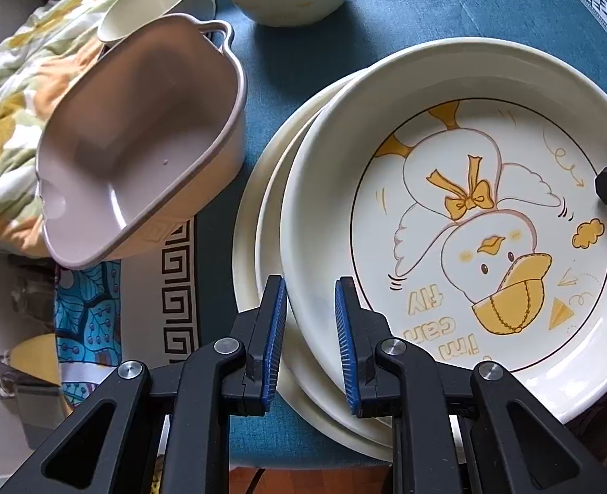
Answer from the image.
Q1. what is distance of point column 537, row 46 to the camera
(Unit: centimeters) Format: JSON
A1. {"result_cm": 16.5}

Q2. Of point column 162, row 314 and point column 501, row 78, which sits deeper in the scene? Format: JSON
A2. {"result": "point column 162, row 314"}

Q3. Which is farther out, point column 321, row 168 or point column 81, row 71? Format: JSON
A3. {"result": "point column 81, row 71"}

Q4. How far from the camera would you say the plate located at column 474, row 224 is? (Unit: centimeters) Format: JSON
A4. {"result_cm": 13.0}

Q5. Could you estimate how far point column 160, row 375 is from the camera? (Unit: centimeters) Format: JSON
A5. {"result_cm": 7.5}

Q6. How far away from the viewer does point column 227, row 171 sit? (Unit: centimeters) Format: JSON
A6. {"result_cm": 15.7}

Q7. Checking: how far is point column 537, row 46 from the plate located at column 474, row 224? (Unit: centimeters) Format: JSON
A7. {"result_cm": 18.3}

